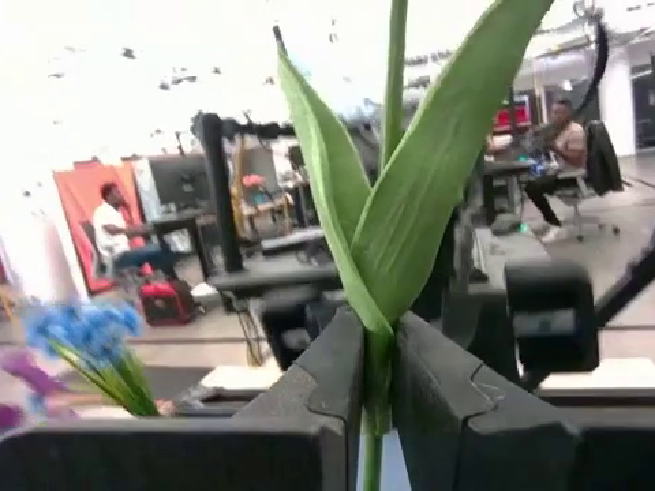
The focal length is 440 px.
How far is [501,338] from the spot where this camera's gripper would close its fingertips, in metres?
0.139

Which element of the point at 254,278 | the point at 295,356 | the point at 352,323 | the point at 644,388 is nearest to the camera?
the point at 352,323

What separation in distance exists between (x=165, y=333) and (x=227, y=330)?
60.7 centimetres

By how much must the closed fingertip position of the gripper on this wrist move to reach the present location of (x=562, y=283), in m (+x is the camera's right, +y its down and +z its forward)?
(0.103, -0.002, 0.104)

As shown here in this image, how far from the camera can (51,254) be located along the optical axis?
4808mm

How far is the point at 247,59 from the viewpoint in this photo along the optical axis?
12.390 feet

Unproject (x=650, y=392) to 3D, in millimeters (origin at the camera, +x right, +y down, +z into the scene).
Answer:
(405, 184, 539)

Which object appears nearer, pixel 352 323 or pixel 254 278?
pixel 352 323

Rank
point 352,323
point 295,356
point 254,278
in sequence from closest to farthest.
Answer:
point 352,323 < point 295,356 < point 254,278

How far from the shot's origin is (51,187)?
459.3 centimetres

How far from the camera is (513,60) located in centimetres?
9.8

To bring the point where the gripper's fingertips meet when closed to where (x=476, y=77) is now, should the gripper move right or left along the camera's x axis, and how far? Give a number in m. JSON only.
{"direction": "right", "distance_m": 0.021}

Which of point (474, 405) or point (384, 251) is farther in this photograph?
point (384, 251)

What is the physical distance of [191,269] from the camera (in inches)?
176.06

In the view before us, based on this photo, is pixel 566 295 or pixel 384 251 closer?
pixel 384 251

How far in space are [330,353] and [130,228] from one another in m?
4.646

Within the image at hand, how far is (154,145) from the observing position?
4.222m

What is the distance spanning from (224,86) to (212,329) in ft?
6.990

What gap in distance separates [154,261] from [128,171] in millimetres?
940

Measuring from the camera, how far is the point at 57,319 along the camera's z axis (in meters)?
0.429

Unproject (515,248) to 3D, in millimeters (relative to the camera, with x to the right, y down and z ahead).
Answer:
(480, 9, 1118)

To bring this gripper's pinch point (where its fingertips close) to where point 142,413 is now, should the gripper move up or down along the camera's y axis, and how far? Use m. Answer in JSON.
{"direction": "down", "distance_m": 0.157}

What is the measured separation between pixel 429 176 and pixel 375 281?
0.027 meters

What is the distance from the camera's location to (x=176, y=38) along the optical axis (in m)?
3.700

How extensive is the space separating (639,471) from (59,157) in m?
5.316

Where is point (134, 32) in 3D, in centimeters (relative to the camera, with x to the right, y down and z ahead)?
(-156.6, -173.3, 360.3)

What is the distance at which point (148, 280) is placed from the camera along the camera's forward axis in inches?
170.96
